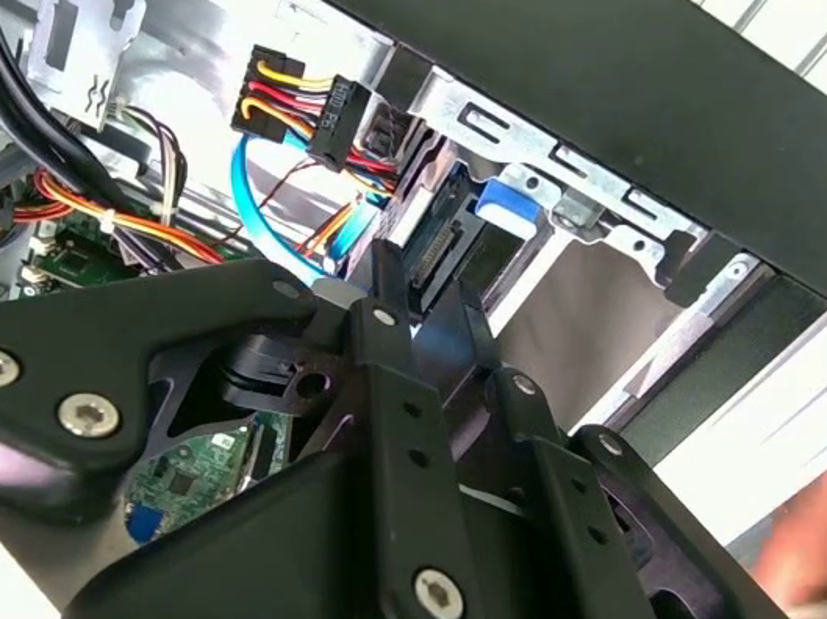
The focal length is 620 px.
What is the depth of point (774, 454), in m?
0.410
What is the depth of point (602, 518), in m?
0.089
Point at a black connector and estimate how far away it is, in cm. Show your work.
Position in the image: (343, 111)
Edges: (324, 163), (353, 83)
Span in the image = sqrt((353 - 324)^2 + (163 - 83)^2) = 85 px
Physical span: about 1.9 cm
Depth = focal length * physical span / span in the image = 620 * 1.9 / 85 = 13.9 cm
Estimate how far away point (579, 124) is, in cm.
13.9
